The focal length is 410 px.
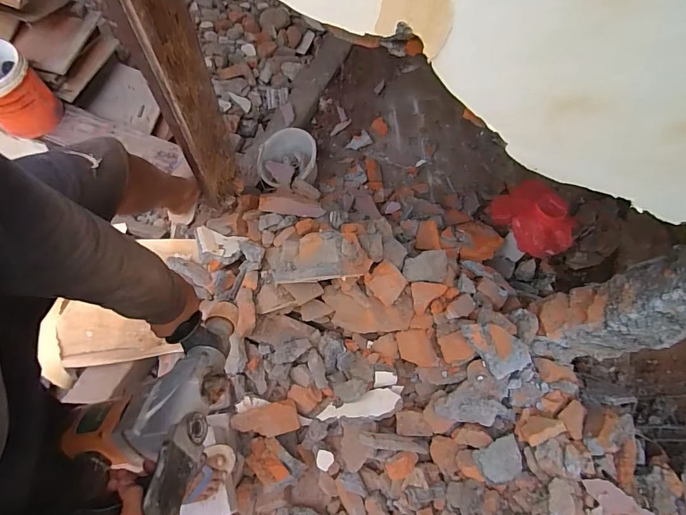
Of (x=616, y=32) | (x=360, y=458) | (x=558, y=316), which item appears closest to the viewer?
(x=616, y=32)

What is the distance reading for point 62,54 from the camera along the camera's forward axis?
1.231 m

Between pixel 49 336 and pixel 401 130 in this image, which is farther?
pixel 401 130

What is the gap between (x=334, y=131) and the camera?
1.914 meters

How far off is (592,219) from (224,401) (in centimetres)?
166.1

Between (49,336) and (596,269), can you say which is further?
(596,269)

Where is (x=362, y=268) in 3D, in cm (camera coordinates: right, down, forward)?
(5.7, 3.2, 118.7)

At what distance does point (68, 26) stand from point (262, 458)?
1.474 meters

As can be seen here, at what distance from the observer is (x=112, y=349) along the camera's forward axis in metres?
1.403

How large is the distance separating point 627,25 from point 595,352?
903 mm

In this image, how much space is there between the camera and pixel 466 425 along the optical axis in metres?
1.185

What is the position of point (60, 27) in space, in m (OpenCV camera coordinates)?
(-0.854, -0.695, 1.226)

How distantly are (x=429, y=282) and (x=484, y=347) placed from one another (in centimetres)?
24.6

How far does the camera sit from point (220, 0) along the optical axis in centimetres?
223.2

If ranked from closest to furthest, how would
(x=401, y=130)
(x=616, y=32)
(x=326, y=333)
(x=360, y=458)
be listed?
(x=616, y=32)
(x=360, y=458)
(x=326, y=333)
(x=401, y=130)

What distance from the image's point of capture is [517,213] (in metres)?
1.310

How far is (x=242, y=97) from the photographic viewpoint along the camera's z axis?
6.479 ft

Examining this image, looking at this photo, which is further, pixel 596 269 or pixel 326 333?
pixel 596 269

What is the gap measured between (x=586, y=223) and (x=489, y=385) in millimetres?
1012

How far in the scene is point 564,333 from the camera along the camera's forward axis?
41.26 inches

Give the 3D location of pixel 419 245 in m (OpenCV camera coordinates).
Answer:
(0.276, -0.042, 1.465)

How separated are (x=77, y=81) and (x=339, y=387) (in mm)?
1284

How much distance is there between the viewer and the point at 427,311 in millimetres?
1251
